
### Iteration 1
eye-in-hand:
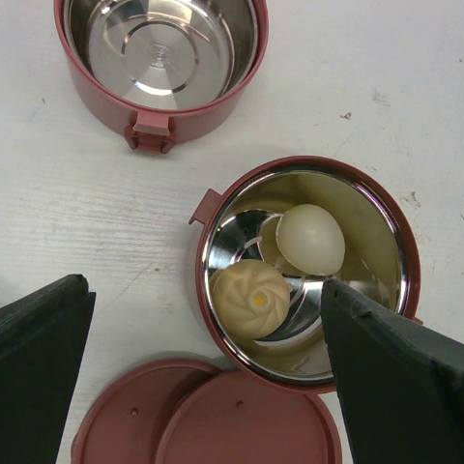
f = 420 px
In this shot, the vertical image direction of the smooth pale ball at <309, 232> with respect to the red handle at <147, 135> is down.

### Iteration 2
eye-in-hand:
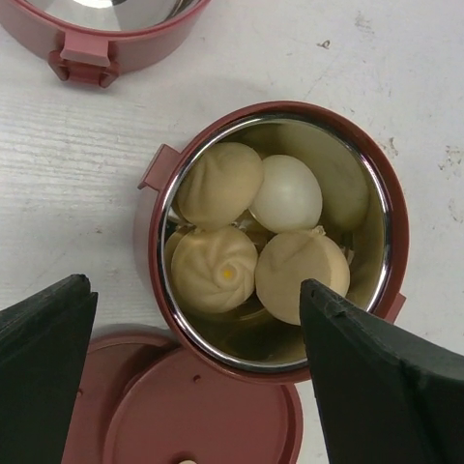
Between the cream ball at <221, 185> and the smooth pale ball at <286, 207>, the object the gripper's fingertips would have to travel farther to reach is the smooth pale ball.
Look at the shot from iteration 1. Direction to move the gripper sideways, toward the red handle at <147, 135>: left.
